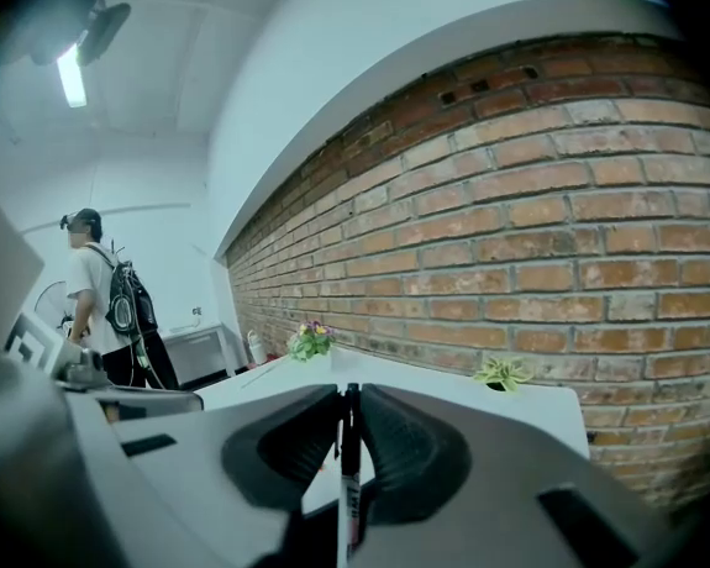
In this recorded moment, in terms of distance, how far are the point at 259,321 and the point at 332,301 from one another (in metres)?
0.94

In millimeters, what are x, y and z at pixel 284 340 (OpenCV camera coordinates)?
(-409, 327, 1009)

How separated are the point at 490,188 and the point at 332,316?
58.7 cm

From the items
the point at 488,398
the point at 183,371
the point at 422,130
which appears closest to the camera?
the point at 488,398

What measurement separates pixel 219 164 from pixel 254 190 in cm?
102.7

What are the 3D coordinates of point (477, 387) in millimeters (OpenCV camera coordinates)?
(257, 212, 318)

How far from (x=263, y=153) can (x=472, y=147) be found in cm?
68.0

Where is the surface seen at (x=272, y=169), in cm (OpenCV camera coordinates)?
(-29.7, -41.9, 58.4)

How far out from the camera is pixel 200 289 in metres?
1.72

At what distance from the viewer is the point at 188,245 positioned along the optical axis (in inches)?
65.12

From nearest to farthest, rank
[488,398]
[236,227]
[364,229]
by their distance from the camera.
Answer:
[488,398] < [364,229] < [236,227]

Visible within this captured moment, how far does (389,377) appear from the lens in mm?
426

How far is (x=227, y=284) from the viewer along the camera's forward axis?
75.89 inches

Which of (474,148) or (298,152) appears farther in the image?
(298,152)

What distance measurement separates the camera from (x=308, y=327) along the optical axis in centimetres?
47.3

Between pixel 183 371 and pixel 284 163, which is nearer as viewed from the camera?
pixel 284 163

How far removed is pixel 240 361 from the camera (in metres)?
1.92

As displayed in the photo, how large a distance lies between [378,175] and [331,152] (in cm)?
22.9

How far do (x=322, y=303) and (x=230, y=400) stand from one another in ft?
1.45

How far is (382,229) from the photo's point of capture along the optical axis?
18.60 inches

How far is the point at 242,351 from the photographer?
6.421 ft

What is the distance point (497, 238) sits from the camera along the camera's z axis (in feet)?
0.99

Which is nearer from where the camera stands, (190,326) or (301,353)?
(301,353)
